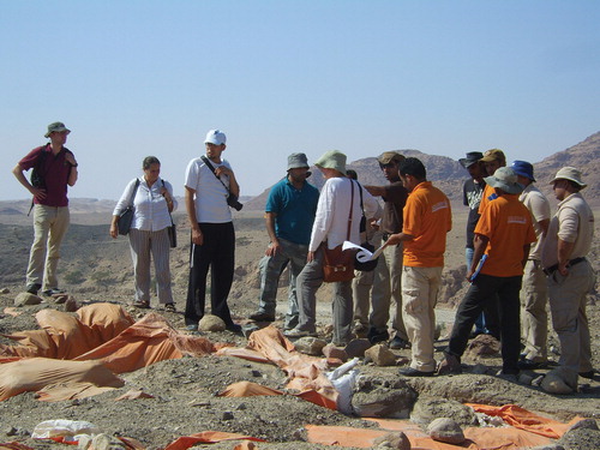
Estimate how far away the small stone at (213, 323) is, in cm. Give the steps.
Opposite edges: (198, 325), (225, 325)
Actual size ≈ 29.4 cm
Size in the image = 225 − 198 = 27 px
Focal length ≈ 760 px
Depth = focal length × actual size / size in the image = 760 × 29.4 / 27 = 827.6 cm
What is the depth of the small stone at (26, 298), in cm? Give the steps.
Opposite edges: (14, 301), (42, 299)
Actual size ≈ 34.8 cm
Size in the image = √((42 − 14)² + (301 − 299)²) = 28 px
Depth = focal length × actual size / size in the image = 760 × 34.8 / 28 = 944.6 cm
